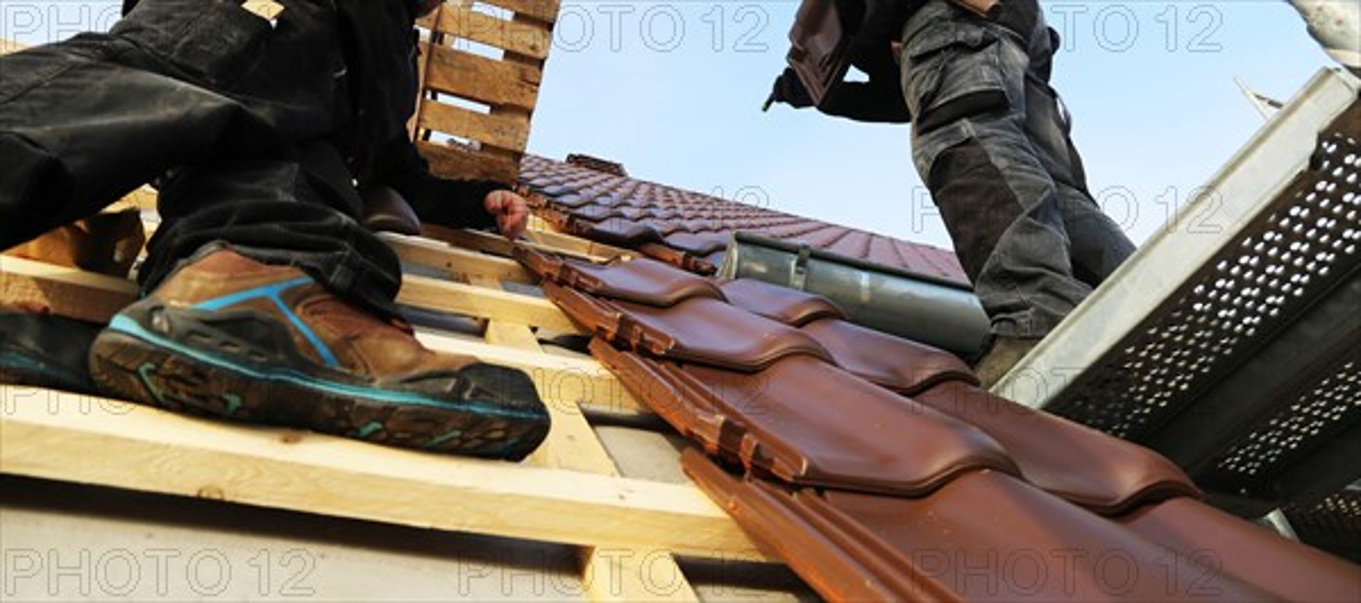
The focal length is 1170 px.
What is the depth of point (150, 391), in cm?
74.0
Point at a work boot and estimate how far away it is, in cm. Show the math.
Position in the image: (305, 363)
Edges: (114, 318), (545, 422)
Apparent size = sqrt((545 - 114)**2 + (422 - 318)**2) = 443 px
Real size ~ 29.4 cm
Distance = focal length * real size / apparent size = 1170 * 29.4 / 443 = 77.6 cm
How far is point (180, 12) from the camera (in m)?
0.958
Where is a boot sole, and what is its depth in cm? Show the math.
Position in the image: (300, 400)
Edges: (91, 359), (540, 440)
Apparent size = sqrt((540 - 91)**2 + (440 - 359)**2) = 456 px
Real size ~ 29.6 cm
Distance = focal length * real size / apparent size = 1170 * 29.6 / 456 = 75.9 cm
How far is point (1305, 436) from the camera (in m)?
1.091
